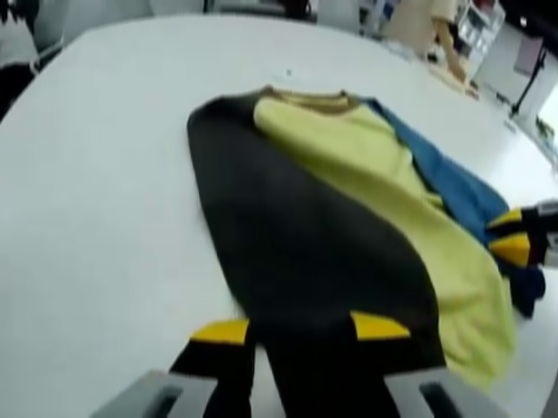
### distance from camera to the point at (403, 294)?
12.8 centimetres

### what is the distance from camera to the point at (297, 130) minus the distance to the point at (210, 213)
4.7 centimetres

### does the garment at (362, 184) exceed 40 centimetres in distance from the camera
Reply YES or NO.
NO

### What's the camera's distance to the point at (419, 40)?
99.2 centimetres

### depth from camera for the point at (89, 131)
18.8 centimetres

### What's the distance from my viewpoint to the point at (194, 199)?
16.7 centimetres

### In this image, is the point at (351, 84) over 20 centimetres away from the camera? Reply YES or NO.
YES

